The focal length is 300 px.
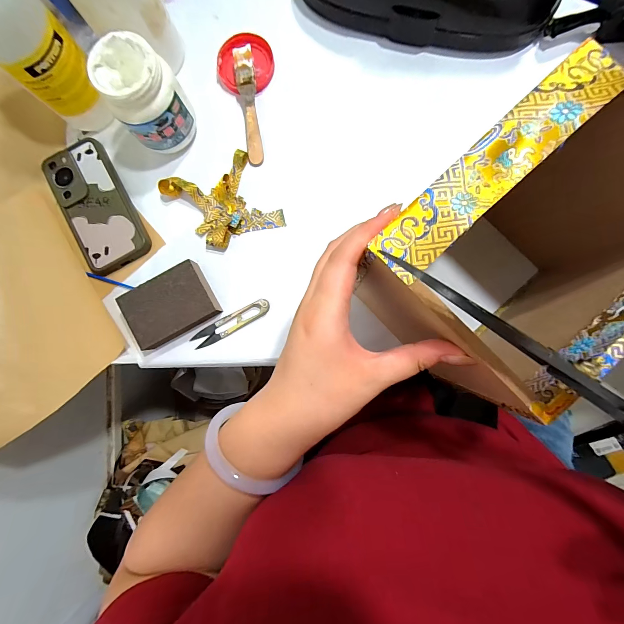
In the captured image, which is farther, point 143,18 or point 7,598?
point 7,598

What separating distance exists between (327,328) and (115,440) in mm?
753

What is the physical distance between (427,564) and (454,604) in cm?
1.8

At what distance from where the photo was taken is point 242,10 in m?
0.39

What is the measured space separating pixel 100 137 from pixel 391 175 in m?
0.37

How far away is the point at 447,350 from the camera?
18.8 cm

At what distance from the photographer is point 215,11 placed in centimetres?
38.7

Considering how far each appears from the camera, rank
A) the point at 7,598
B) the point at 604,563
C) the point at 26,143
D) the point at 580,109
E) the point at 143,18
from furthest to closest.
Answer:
1. the point at 7,598
2. the point at 26,143
3. the point at 143,18
4. the point at 580,109
5. the point at 604,563

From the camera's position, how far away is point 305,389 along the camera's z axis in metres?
0.20

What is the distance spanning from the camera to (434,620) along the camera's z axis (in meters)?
0.14

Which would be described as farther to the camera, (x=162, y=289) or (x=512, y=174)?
(x=162, y=289)

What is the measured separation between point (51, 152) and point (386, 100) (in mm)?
426

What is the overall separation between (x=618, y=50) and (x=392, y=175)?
298 mm

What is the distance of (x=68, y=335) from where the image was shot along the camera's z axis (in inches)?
14.76

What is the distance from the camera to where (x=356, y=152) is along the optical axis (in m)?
0.37

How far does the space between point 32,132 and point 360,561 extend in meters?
0.55

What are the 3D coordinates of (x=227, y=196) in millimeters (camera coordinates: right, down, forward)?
(-102, -141, 367)

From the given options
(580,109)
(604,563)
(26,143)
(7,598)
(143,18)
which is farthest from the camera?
(7,598)

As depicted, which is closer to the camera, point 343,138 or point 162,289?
point 162,289

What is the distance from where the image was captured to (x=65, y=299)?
0.38 meters

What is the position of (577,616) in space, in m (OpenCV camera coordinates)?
(0.117, 0.134, 0.132)

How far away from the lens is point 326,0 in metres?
0.37

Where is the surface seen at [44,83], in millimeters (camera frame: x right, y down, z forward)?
(-272, -233, 307)
